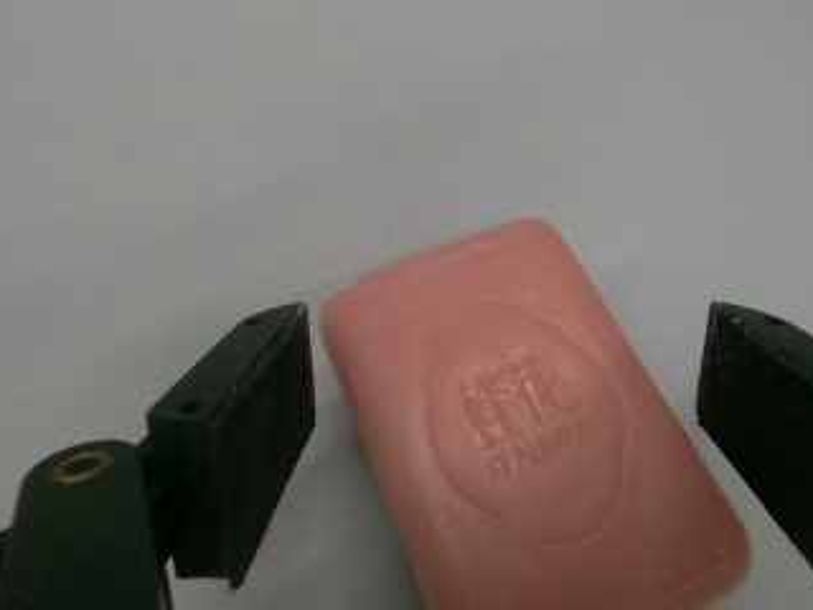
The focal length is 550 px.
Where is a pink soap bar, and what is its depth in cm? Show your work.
Pixel: (560, 507)
Opposite edges: (387, 497), (657, 393)
Apparent size = √((657 − 387)² + (497 − 393)²) = 289 px
Real size ≈ 5.0 cm
Depth = focal length × real size ÷ apparent size = 550 × 5.0 ÷ 289 = 9.5 cm
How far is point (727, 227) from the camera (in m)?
0.147
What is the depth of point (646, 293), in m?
0.137
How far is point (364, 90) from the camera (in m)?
0.166
